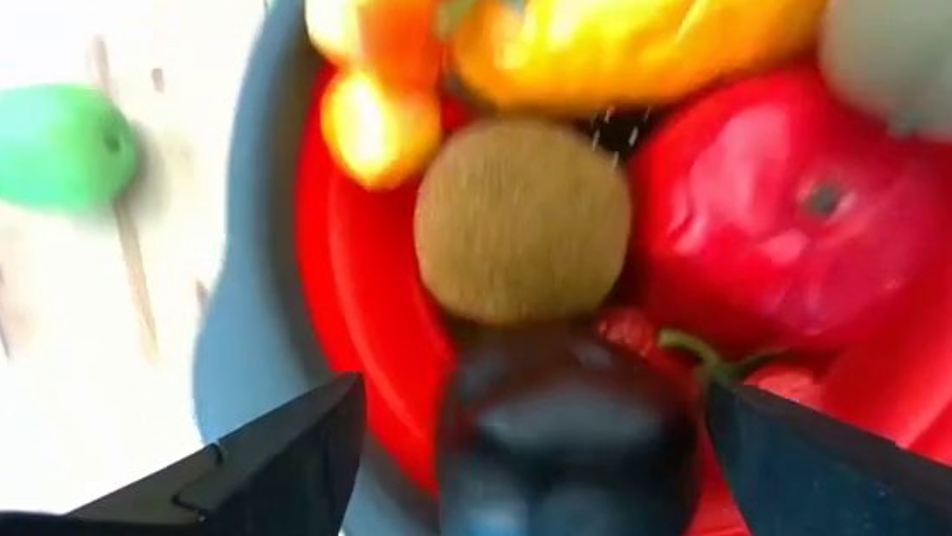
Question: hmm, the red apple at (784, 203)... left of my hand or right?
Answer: right

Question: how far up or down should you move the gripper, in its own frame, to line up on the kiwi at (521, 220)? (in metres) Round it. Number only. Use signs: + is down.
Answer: -0.03

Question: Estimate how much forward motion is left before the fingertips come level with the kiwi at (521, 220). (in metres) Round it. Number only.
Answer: 0.03

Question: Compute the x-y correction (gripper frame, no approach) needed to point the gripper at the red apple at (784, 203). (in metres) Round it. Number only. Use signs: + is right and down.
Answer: 0.06, -0.03

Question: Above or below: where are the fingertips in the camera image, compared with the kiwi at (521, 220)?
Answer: below

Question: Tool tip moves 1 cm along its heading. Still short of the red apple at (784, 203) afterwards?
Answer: yes

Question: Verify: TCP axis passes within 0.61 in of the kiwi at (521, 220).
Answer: no

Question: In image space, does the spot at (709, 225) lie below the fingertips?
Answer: no

